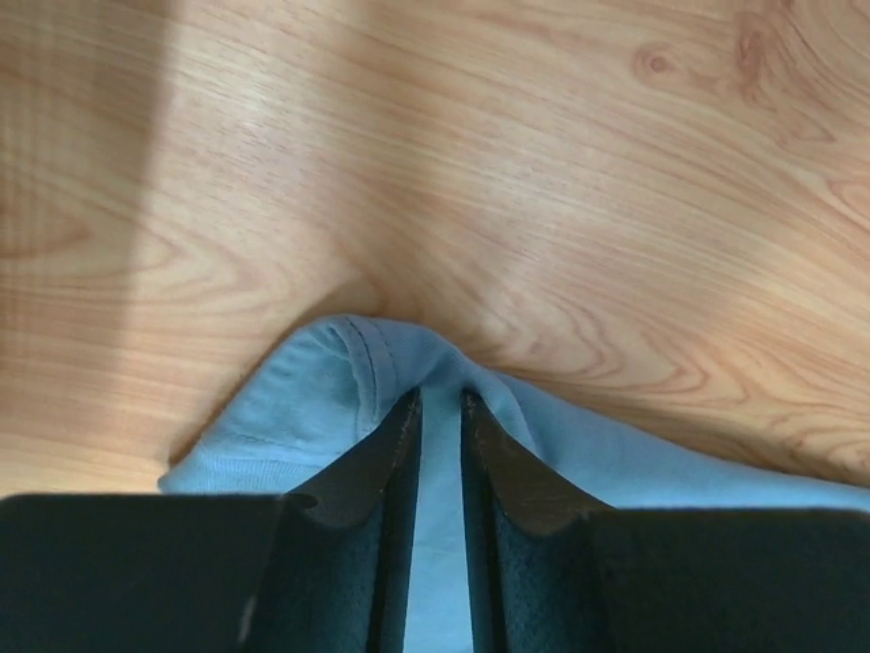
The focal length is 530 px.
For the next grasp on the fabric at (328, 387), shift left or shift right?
The lateral correction needed for the fabric at (328, 387) is to the left.
